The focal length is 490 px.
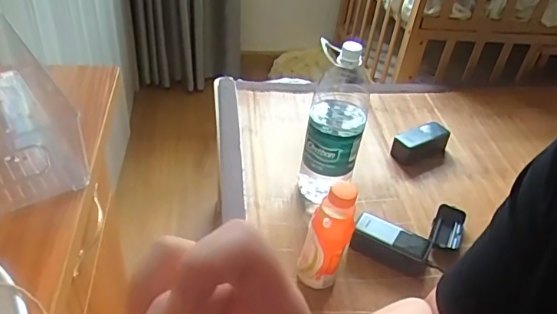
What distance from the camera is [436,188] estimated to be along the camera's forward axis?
100.2 cm

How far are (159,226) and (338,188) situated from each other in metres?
0.918

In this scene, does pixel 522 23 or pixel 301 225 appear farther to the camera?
pixel 522 23

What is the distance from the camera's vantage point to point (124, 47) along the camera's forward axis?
177.1cm

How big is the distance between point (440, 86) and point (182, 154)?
2.909ft

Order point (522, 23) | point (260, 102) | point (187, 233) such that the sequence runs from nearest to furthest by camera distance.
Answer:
point (260, 102), point (522, 23), point (187, 233)

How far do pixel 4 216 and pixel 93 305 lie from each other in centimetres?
22.9

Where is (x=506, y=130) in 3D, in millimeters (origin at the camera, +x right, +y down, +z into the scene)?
(541, -63, 1179)

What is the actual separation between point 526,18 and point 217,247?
142.7 centimetres

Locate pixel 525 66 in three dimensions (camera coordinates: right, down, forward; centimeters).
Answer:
(71.4, -26.3, 143.6)

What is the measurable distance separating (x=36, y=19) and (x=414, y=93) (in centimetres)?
91.6

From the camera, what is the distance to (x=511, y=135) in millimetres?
1170

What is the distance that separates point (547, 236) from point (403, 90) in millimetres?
1092

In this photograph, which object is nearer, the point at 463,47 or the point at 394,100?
the point at 394,100

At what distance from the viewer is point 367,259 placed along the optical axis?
0.867 meters

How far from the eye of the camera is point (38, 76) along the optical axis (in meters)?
0.585

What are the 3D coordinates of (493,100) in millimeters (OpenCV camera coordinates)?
(543, -143, 1255)

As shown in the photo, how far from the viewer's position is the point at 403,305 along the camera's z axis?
1.360ft

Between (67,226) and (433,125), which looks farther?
(433,125)

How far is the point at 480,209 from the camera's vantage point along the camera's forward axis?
946mm

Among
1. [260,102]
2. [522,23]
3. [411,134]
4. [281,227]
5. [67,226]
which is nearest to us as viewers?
[67,226]

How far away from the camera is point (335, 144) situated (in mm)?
877

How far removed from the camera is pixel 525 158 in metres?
1.124
